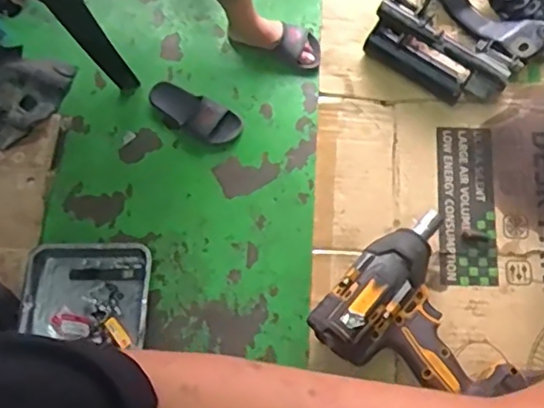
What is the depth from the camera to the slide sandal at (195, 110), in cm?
152.1
